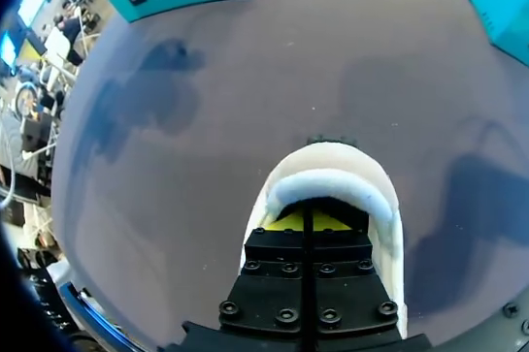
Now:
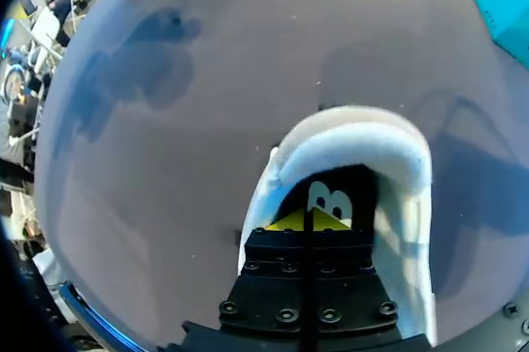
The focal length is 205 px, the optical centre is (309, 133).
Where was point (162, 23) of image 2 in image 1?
[169, 54]
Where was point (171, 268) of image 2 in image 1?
[183, 280]
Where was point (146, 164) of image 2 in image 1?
[160, 186]
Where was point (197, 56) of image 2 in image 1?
[202, 86]
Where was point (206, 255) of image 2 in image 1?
[215, 269]
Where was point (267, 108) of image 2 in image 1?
[268, 134]
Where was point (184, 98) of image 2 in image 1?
[193, 126]
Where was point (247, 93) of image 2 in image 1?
[249, 121]
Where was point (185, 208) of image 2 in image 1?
[196, 226]
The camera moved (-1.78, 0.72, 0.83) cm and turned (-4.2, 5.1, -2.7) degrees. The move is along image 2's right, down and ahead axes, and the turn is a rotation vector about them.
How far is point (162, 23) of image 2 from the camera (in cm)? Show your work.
In image 1: (169, 54)
Lens distortion: too large to triangulate
Depth: about 19.6 cm
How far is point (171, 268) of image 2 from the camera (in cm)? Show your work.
In image 1: (183, 280)
Lens distortion: too large to triangulate
Depth: about 13.4 cm
